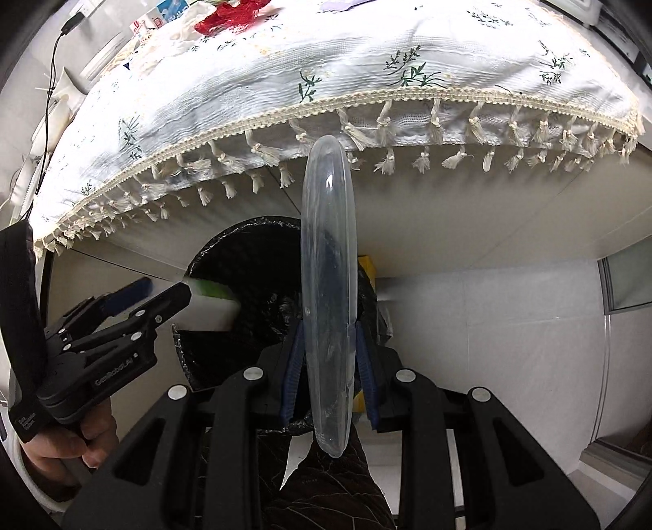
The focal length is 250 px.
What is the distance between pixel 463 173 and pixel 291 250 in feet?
0.900

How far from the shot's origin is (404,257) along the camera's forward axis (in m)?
0.589

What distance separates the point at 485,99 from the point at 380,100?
0.220 feet

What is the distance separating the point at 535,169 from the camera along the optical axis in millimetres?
199

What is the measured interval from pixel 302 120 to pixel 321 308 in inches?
4.53

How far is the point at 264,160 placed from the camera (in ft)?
0.540

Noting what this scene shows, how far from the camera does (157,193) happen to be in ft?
0.622

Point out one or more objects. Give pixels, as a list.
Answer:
- clear plastic lid (328, 261)

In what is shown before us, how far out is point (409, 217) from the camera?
0.361m

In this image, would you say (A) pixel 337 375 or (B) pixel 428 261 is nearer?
(A) pixel 337 375

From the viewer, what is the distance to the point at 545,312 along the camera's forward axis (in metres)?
0.730

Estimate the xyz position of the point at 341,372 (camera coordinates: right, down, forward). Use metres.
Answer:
(0.005, 0.053, 0.116)

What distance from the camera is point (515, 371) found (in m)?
0.713

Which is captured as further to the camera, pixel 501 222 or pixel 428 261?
pixel 428 261

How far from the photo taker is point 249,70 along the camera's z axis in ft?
0.345

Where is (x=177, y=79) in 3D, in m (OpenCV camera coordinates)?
(-0.107, -0.128, 0.111)

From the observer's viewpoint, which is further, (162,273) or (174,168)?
(162,273)

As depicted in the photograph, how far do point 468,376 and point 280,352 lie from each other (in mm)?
892
